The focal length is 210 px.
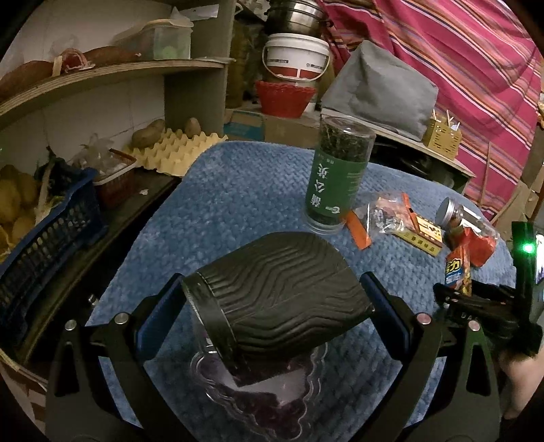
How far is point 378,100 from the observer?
0.705 m

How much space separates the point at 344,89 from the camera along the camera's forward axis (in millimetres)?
795

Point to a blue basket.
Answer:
(51, 224)

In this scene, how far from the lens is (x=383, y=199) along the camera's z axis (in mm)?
255

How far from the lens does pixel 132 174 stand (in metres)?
0.397

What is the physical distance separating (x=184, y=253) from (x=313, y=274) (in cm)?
15.6

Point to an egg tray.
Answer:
(170, 150)

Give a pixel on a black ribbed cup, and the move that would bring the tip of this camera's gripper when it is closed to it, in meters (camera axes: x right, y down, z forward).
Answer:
(279,296), offset (0.003, -0.004, -0.053)

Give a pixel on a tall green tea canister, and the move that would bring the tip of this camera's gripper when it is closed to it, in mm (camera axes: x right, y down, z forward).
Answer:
(337, 173), offset (65, -77, 69)

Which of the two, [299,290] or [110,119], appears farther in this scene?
[110,119]

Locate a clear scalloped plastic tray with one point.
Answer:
(258,401)

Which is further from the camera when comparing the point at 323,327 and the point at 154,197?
the point at 154,197

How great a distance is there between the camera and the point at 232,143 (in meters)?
0.426

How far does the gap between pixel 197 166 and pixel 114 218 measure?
0.218 m

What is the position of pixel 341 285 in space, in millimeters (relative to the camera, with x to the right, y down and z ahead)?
(29, 29, 82)

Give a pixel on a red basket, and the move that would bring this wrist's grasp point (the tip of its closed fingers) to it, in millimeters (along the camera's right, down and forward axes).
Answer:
[284, 99], offset (44, -453, 537)

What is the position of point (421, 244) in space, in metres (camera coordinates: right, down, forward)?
(0.212, 0.040, 0.241)

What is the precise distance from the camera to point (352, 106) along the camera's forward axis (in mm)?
817

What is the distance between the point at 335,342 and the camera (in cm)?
14.3

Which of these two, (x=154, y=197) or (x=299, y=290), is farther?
(x=154, y=197)

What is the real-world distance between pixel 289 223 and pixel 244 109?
656 millimetres

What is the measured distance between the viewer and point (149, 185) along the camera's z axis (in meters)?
0.461

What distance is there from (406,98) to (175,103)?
0.924 metres
